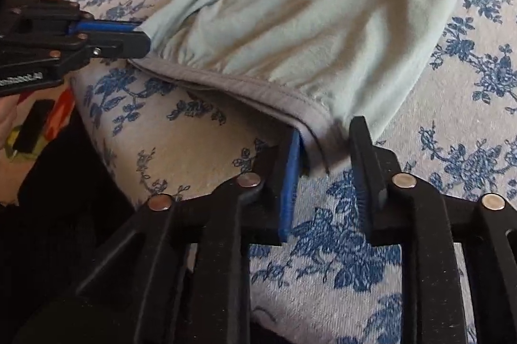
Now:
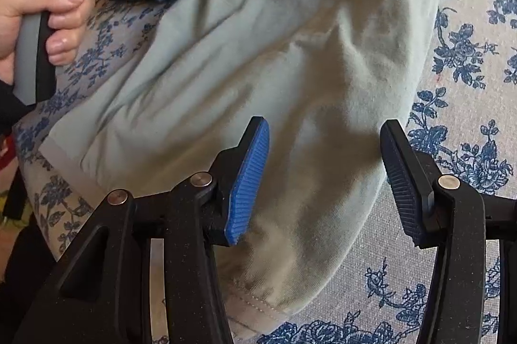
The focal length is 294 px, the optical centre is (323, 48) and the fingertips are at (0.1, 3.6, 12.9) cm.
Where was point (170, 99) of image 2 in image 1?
out of view
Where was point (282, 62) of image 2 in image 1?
out of view
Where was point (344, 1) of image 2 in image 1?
out of view
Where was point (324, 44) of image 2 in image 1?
out of view
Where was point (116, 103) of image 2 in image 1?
[200, 3]
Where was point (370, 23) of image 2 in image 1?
out of view
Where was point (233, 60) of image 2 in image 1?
out of view
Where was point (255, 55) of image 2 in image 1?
out of view
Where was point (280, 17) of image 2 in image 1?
out of view
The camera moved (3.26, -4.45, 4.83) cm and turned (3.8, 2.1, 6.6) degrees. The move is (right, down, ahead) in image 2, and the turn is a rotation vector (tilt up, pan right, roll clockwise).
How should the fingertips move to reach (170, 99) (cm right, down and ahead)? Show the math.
Match in image 1: out of view, so can't triangulate
Depth ≈ 15.7 cm
Right of the camera ≈ -9.1 cm
Down from the camera ≈ 3.0 cm
From the fingertips = (right, down, depth) - fingertips = (-9.1, 3.0, 15.7) - (0.1, 3.6, 12.9) = (-9.2, -0.6, 2.8) cm
If I closed now, would that point be between the fingertips? no
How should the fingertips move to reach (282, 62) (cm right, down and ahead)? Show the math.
Match in image 1: out of view, so can't triangulate
Depth ≈ 16.5 cm
Right of the camera = (x - centre x) · depth / focal length = (282 - 323) · 16.5 / 294 = -2.3 cm
Down from the camera = (y - centre y) · depth / focal length = (62 - 48) · 16.5 / 294 = 0.8 cm
From the fingertips = (right, down, depth) - fingertips = (-2.3, 0.8, 16.5) - (0.1, 3.6, 12.9) = (-2.4, -2.8, 3.6) cm
If I closed now, would that point be between the fingertips? no
